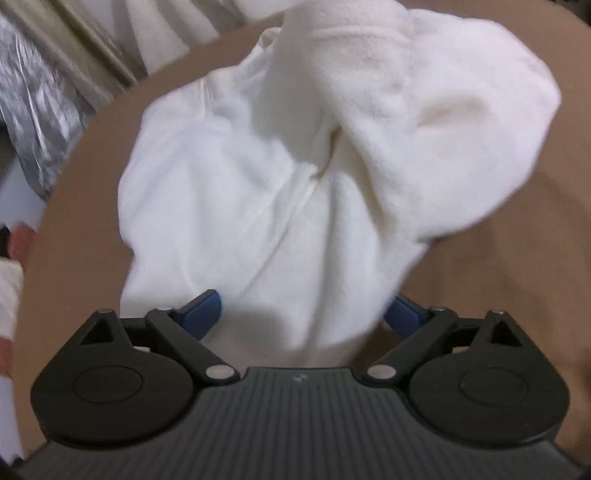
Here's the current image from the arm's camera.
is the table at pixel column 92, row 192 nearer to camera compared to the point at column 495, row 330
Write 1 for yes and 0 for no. 0
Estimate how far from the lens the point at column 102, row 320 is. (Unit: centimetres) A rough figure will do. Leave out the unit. 8
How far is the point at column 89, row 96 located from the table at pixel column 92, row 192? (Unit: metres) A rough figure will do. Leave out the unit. 0.87
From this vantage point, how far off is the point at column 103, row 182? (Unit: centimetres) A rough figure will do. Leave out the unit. 38
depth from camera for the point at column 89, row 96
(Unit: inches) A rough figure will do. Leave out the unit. 32
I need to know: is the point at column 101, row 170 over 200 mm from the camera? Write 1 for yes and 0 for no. 1
